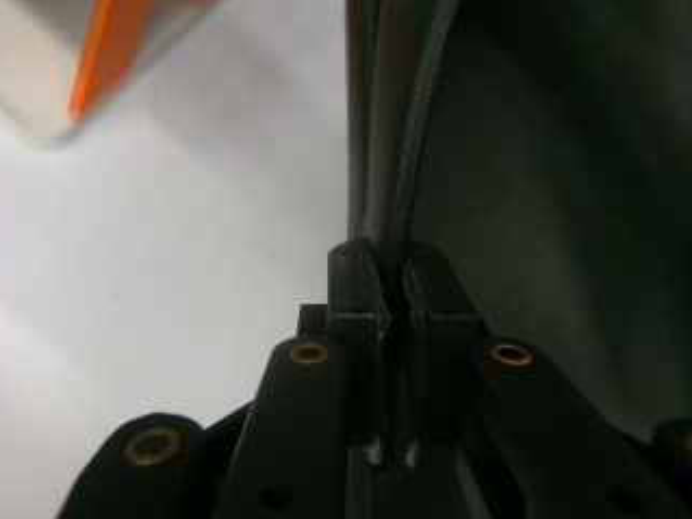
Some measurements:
distance camera to point (328, 64): 0.320 metres
depth reading for point (437, 383): 0.081 metres
point (586, 463) distance from lens: 0.054 metres
point (183, 40) z distance from camera: 0.297 metres
